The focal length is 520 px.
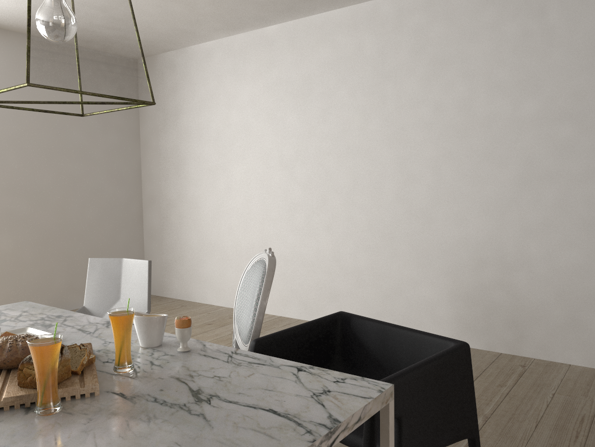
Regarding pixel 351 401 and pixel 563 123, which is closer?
pixel 351 401

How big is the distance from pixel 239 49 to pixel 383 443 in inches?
149

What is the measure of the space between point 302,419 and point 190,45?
4.28m

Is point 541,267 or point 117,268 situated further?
point 541,267

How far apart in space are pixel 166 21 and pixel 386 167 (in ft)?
6.75

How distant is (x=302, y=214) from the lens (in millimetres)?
4116

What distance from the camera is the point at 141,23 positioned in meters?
4.05

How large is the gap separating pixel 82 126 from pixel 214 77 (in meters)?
1.30

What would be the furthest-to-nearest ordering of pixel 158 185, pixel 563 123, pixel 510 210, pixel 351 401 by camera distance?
pixel 158 185 > pixel 510 210 > pixel 563 123 > pixel 351 401

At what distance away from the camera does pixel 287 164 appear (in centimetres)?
417

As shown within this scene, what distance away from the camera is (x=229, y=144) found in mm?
4522

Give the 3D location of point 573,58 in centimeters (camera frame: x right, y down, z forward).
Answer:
(157, -94, 294)

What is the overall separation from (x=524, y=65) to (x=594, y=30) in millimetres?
387

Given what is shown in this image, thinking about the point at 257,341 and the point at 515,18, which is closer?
the point at 257,341

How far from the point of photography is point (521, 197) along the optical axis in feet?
10.3

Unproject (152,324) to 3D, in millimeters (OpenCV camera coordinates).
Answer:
(-437, 306, 1562)

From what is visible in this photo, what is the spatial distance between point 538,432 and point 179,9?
11.3ft

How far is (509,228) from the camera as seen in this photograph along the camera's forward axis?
3.20m

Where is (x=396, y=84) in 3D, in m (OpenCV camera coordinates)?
(0.69, -0.96, 3.58)

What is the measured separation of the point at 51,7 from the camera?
1049 millimetres

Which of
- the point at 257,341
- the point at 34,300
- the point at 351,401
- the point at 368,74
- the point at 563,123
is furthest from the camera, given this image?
the point at 34,300

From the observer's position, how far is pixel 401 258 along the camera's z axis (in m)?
3.64

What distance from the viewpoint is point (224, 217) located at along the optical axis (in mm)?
4621
